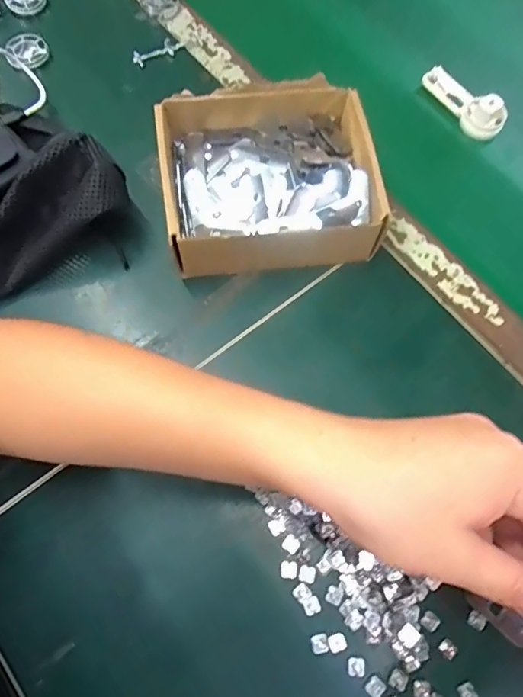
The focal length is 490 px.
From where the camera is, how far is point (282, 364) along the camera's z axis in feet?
1.274

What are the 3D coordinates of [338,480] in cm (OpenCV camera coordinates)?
(3.7, 6.2, 23.2)

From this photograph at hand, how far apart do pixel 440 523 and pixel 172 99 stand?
0.370 metres

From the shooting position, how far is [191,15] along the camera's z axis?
514 mm

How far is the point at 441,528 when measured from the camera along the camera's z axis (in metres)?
0.226

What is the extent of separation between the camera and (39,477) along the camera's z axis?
13.65 inches

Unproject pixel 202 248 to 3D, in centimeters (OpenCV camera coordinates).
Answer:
(-4.5, -7.5, 37.1)

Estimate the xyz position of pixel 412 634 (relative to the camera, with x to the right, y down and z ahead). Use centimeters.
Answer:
(9.8, 18.6, 31.8)

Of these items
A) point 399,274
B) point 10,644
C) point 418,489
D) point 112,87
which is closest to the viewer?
point 418,489

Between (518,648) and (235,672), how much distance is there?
18.3 cm

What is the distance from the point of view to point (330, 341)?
1.293 feet

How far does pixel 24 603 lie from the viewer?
0.323 metres

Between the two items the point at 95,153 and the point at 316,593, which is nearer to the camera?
the point at 316,593

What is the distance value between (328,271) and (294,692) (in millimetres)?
302

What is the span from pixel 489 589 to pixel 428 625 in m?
0.109

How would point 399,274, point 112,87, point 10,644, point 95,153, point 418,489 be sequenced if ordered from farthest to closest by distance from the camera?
point 112,87
point 399,274
point 95,153
point 10,644
point 418,489

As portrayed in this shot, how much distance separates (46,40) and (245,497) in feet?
1.601

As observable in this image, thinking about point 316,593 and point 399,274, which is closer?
point 316,593

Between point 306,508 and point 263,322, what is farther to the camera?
point 263,322

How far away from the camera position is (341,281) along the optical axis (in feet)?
1.340

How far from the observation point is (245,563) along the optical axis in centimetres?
33.3

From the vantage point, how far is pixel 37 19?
0.505 m

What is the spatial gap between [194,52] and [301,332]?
321 mm
